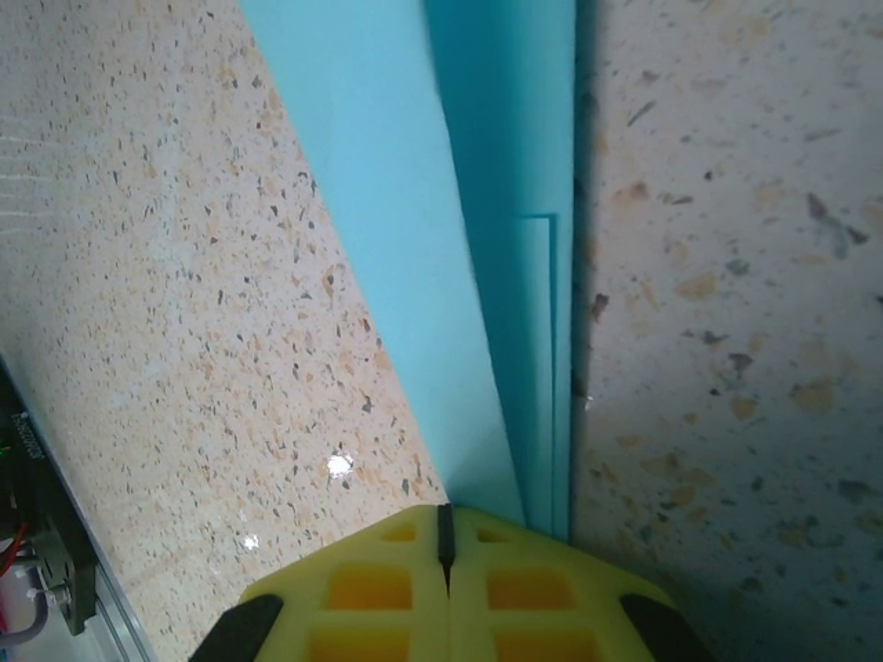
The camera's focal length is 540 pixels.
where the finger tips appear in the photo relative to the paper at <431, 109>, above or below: below
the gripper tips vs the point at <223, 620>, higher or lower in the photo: higher
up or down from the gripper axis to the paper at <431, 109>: up
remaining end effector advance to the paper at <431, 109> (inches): 0.7
